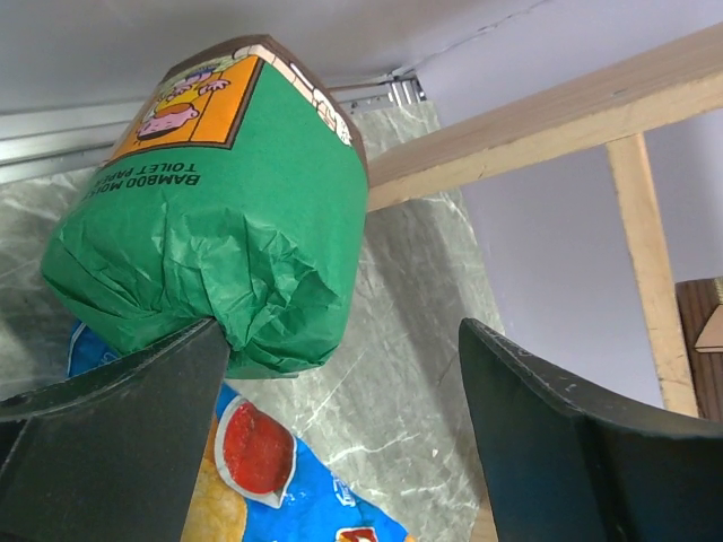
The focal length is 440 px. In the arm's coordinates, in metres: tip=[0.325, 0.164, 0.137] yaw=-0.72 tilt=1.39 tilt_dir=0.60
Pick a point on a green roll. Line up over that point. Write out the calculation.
Green roll: pixel (221, 211)
Where the gripper would land: (331, 328)
Offset right in the image: about -0.047 m
Offset up in the image: about 0.026 m
Image right, in the arm's axes = (cos(yaw), sin(yaw)) = (cos(-0.72), sin(-0.72)) = (0.752, -0.659)
Image up, in the arm's axes = (-sin(yaw), cos(yaw)) = (0.659, 0.752)
Move = offset right * image right + offset up * image up = -0.047 * (0.752, -0.659) + 0.026 * (0.659, 0.752) = (-0.018, 0.051) m
New position = tip + move = (0.325, 0.164) + (-0.018, 0.051) = (0.307, 0.215) m
Length of the move = sqrt((-0.018)^2 + 0.051^2) = 0.054 m
Lined up to begin with (within 0.02 m)? 0.054 >= 0.02, so no
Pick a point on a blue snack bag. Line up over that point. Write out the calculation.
Blue snack bag: pixel (262, 490)
Where the gripper would land: (331, 328)
Offset right in the image: about 0.057 m, after correcting for the viewing angle (in raw pixels, the point is left of the landing spot)
Offset up in the image: about -0.059 m
Image right, in the arm's axes = (cos(yaw), sin(yaw)) = (cos(-0.72), sin(-0.72)) = (0.752, -0.659)
Image up, in the arm's axes = (-sin(yaw), cos(yaw)) = (0.659, 0.752)
Move = offset right * image right + offset up * image up = 0.057 * (0.752, -0.659) + (-0.059) * (0.659, 0.752) = (0.004, -0.082) m
New position = tip + move = (0.325, 0.164) + (0.004, -0.082) = (0.329, 0.082) m
Length of the move = sqrt(0.004^2 + (-0.082)^2) = 0.082 m
Lined up to begin with (within 0.02 m)? 0.082 >= 0.02, so no
